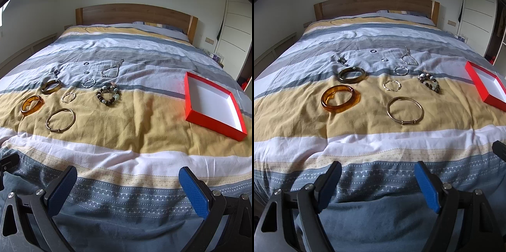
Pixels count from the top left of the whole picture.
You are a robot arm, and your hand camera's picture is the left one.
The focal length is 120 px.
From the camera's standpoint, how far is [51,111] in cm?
24.7

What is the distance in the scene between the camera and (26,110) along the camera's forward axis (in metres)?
0.250

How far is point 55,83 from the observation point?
33.9 centimetres

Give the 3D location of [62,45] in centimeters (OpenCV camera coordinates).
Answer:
(-56.4, -71.9, 76.2)

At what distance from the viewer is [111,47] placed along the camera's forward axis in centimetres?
59.8

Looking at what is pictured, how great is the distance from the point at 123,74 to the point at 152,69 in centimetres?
11.9

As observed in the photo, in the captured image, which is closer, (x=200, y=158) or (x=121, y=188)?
(x=121, y=188)

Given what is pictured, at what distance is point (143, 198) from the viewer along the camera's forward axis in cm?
15.2

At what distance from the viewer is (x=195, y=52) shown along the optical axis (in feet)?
2.526

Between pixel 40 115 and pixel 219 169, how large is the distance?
1.356ft

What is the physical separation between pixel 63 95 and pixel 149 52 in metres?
0.513

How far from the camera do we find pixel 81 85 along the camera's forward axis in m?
0.323

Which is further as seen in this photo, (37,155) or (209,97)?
(209,97)

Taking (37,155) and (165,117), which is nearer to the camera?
(37,155)

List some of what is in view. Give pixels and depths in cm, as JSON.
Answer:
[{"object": "shallow red box", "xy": [215, 105], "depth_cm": 31.1}, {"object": "bed", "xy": [125, 136], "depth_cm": 21.8}, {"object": "striped bedspread", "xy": [125, 124], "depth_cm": 23.1}]

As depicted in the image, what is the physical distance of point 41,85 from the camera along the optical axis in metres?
0.324

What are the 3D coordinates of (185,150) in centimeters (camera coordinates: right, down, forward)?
(11.5, 4.7, 21.0)

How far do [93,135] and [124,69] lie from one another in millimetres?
293
